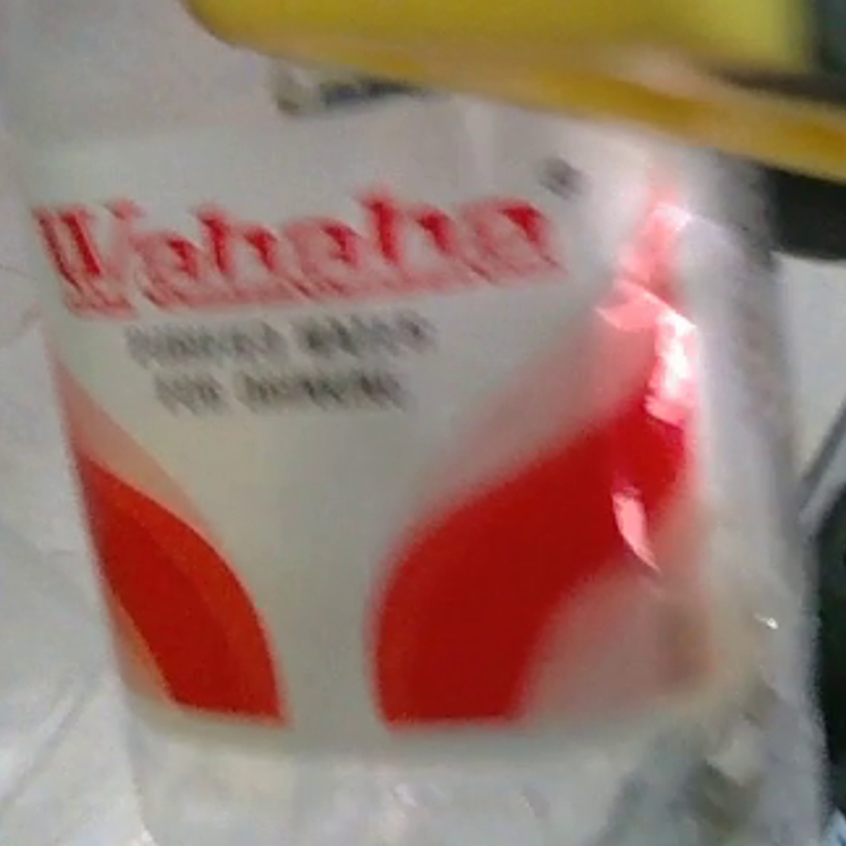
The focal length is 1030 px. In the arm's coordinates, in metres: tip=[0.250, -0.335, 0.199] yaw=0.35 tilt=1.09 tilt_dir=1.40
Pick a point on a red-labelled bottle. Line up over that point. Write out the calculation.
Red-labelled bottle: at (396, 433)
Spot straight below the gripper: (480, 665)
Error right in the image ≈ -0.021 m
Error up in the image ≈ 0.016 m
Image right, in the arm's axes = (cos(yaw), sin(yaw)) = (cos(0.35), sin(0.35)) = (0.939, 0.343)
Image up, in the arm's axes = (-sin(yaw), cos(yaw)) = (-0.343, 0.939)
Move = error right * image right + error up * image up = -0.021 * (0.939, 0.343) + 0.016 * (-0.343, 0.939) = (-0.025, 0.008) m
Target = tip + move = (0.250, -0.335) + (-0.025, 0.008) = (0.225, -0.327) m
Distance to move = sqrt((-0.025)^2 + 0.008^2) = 0.026 m
Lined up to begin with (within 0.02 m)? 0.026 >= 0.02, so no
